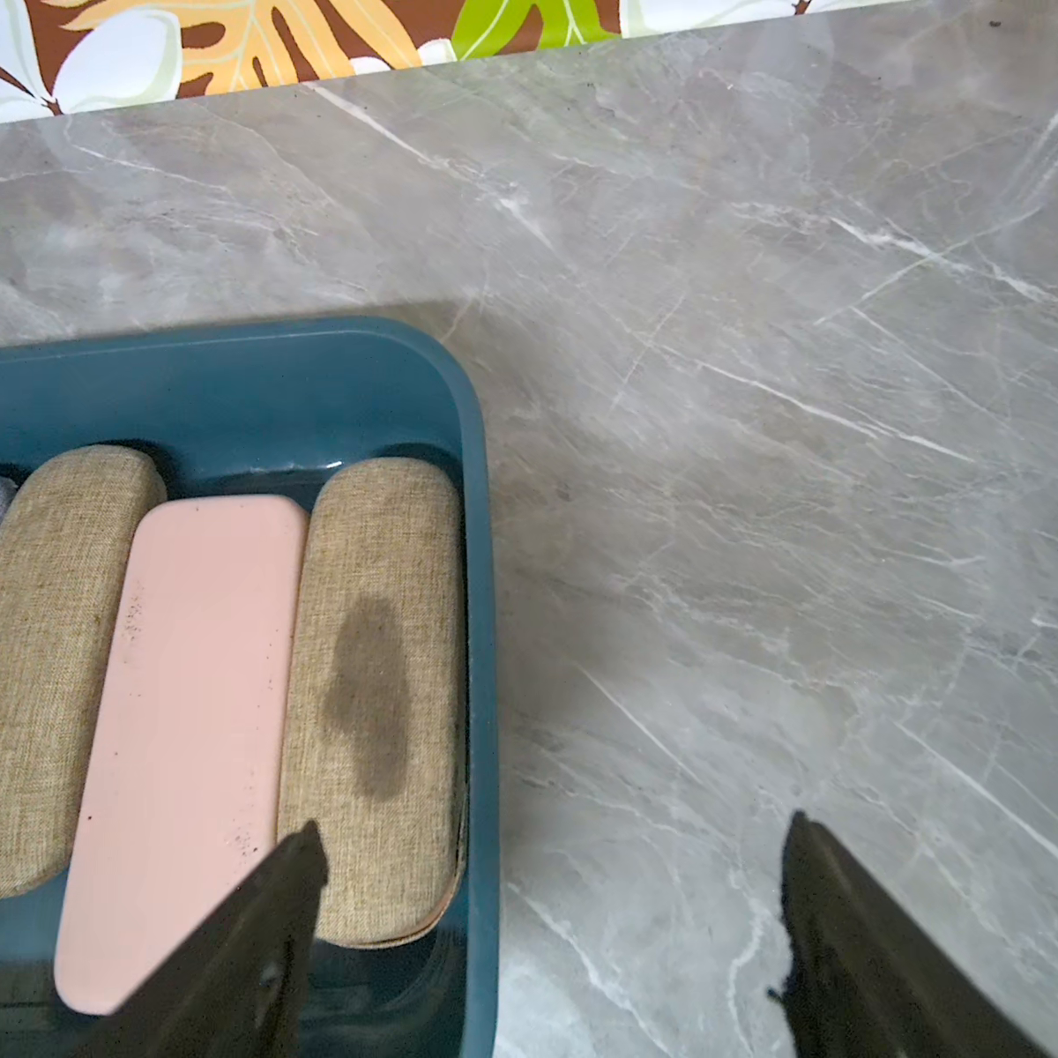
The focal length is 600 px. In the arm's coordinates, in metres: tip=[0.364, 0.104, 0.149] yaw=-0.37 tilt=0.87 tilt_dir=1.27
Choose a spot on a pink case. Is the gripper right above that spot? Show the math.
Pink case: pixel (185, 758)
Going straight down, the gripper lands at: (573, 829)
Error right in the picture: about -0.132 m
Error up in the picture: about 0.021 m
Picture right, in the arm's axes = (cos(yaw), sin(yaw)) = (cos(-0.37), sin(-0.37)) = (0.932, -0.362)
Picture up, in the arm's axes = (-sin(yaw), cos(yaw)) = (0.362, 0.932)
Move = error right * picture right + error up * picture up = -0.132 * (0.932, -0.362) + 0.021 * (0.362, 0.932) = (-0.115, 0.067) m
New position = tip + move = (0.364, 0.104) + (-0.115, 0.067) = (0.249, 0.171) m
Distance to move = sqrt((-0.115)^2 + 0.067^2) = 0.133 m
Lined up (within 0.02 m)? 0.133 >= 0.02, so no
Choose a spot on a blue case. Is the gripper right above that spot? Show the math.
Blue case: pixel (250, 409)
Going straight down, the gripper lands at: (573, 829)
Error right in the picture: about -0.131 m
Error up in the picture: about 0.149 m
Picture right, in the arm's axes = (cos(yaw), sin(yaw)) = (cos(-0.37), sin(-0.37)) = (0.932, -0.362)
Picture up, in the arm's axes = (-sin(yaw), cos(yaw)) = (0.362, 0.932)
Move = error right * picture right + error up * picture up = -0.131 * (0.932, -0.362) + 0.149 * (0.362, 0.932) = (-0.068, 0.186) m
New position = tip + move = (0.364, 0.104) + (-0.068, 0.186) = (0.296, 0.290) m
Distance to move = sqrt((-0.068)^2 + 0.186^2) = 0.198 m
Lined up (within 0.02 m)? 0.198 >= 0.02, so no
